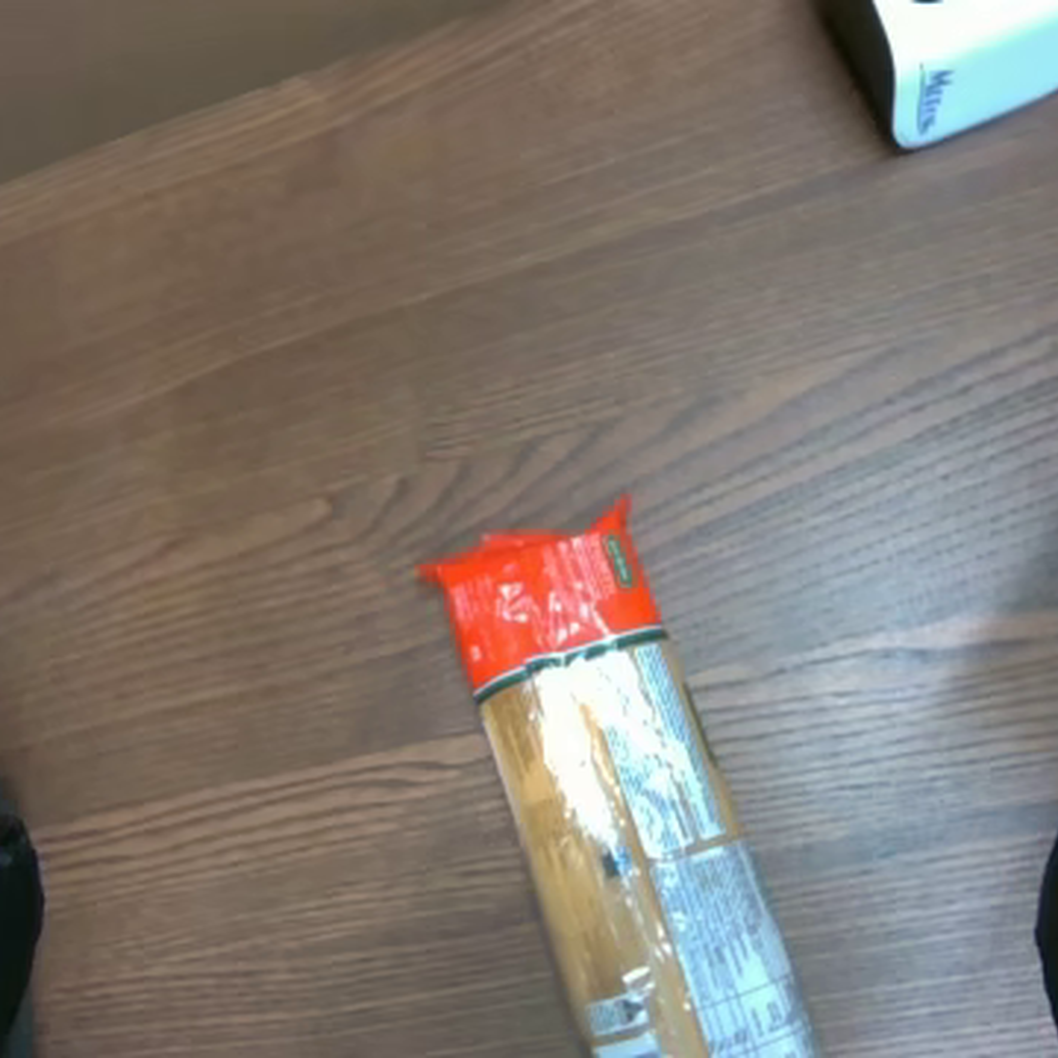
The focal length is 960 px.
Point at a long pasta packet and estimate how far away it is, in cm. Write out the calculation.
Location: (606, 794)
Opposite edges: (522, 841), (719, 772)
Span in pixels = sqrt((719 - 522)**2 + (841 - 772)**2) = 209 px
True span ~ 7.9 cm
Depth = focal length * true span / span in pixels = 960 * 7.9 / 209 = 36.3 cm
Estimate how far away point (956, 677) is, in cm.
37.1
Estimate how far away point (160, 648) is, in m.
0.46
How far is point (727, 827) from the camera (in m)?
0.35
